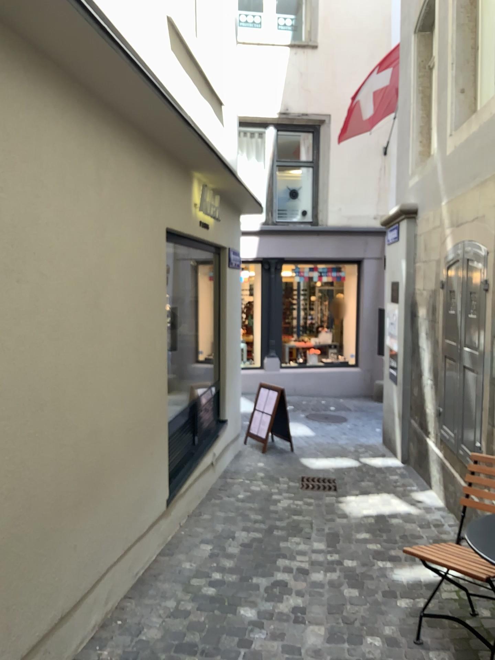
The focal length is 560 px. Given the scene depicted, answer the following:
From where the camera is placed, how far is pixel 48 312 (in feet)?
7.25

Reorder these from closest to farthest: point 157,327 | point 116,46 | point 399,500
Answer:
point 116,46 < point 157,327 < point 399,500

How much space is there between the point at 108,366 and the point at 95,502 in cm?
67

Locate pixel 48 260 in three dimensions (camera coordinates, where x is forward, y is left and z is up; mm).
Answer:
(2203, 791, 268)

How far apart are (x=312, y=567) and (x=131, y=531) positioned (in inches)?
47.4

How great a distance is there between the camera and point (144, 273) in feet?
10.9

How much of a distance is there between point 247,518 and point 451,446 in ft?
5.86

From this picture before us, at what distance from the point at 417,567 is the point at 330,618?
83 cm

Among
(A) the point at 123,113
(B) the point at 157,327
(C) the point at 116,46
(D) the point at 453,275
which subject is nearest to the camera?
(C) the point at 116,46

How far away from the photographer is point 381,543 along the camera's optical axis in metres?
3.97

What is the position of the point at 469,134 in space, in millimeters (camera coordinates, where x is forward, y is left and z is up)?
(4227, -1679, 1476)

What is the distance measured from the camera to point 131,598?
3.07 metres

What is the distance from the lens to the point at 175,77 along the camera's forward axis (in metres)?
4.02

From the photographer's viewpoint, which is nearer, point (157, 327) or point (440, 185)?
point (157, 327)

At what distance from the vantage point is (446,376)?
4770 mm

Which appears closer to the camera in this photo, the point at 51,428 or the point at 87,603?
the point at 51,428

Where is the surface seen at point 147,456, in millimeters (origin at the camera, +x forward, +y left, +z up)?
(3496, 639, -807)

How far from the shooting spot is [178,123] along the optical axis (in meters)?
2.97

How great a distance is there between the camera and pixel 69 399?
241 cm

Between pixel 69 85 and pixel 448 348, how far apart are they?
3.61 m

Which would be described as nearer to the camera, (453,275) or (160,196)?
(160,196)

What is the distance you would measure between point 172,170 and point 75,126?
5.01ft

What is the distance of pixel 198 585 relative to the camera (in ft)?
10.7
